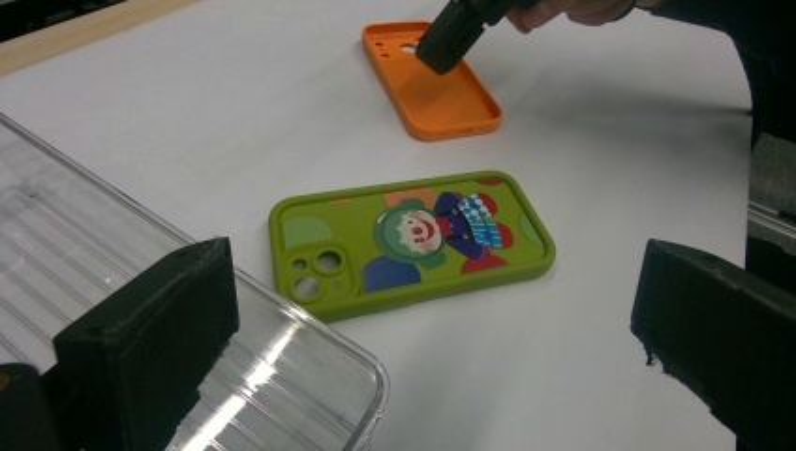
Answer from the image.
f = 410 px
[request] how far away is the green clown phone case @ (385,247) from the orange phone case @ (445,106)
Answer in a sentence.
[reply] From the orange phone case @ (445,106) to the green clown phone case @ (385,247) it is 0.154 m.
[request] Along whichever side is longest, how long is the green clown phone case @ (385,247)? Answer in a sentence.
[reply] Physically, the green clown phone case @ (385,247) is about 0.149 m in length.
